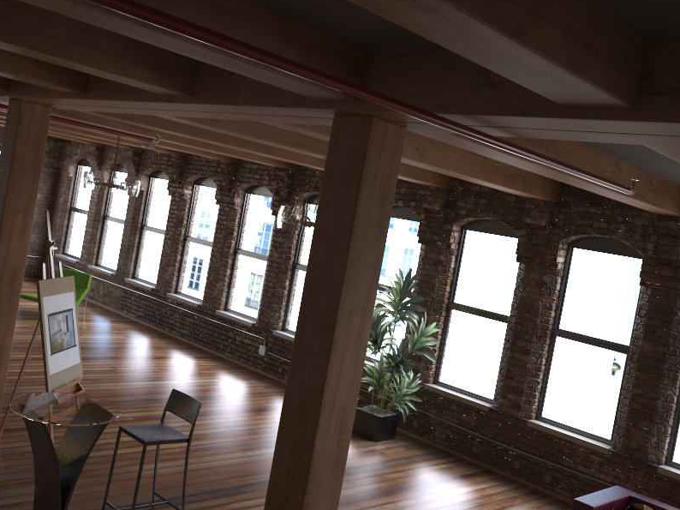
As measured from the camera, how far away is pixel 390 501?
7.16 metres

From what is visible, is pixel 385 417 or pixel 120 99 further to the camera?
pixel 385 417

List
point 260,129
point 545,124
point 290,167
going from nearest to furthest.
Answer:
1. point 545,124
2. point 260,129
3. point 290,167

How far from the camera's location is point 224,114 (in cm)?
517

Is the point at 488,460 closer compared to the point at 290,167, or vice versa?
the point at 488,460

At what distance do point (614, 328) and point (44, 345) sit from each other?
564cm

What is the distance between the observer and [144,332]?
13198 millimetres

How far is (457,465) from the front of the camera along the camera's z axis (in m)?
8.67

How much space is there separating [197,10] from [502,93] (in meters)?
1.34

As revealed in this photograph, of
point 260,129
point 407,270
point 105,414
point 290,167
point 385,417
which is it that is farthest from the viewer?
point 290,167

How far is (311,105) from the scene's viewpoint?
410cm

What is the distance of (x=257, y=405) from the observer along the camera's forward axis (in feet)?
31.9

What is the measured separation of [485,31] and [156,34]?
1.50 meters

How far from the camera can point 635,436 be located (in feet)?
25.0

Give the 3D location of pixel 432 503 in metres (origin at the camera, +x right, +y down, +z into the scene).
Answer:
(0.89, 2.38, 7.29)

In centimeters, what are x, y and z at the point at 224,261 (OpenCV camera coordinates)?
(-190, 10, 1255)

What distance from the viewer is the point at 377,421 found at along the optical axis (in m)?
8.99

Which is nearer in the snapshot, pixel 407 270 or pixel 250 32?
pixel 250 32

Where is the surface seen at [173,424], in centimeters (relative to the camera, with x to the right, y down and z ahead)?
(-181, 184, 832)

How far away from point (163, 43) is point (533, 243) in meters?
6.13

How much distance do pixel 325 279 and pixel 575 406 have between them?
5166mm

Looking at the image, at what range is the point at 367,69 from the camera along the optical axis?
12.6 feet

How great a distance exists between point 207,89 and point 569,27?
9.39 ft
